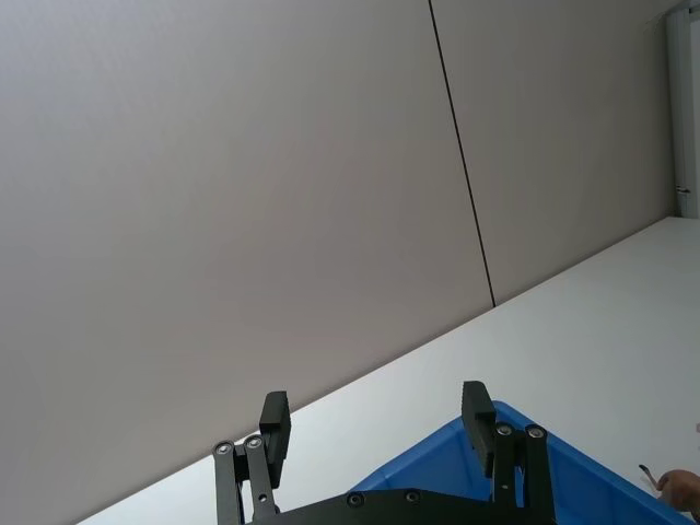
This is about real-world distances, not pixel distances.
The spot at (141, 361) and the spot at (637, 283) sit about 0.687 m from each other.
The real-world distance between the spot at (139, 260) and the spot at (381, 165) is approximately 0.319 m.
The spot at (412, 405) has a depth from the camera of 0.517 m.
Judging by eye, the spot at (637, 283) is 0.636 m from the camera.
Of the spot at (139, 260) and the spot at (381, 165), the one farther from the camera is the spot at (381, 165).
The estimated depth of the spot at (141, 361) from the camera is 0.496 m.
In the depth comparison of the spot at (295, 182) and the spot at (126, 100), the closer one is the spot at (126, 100).
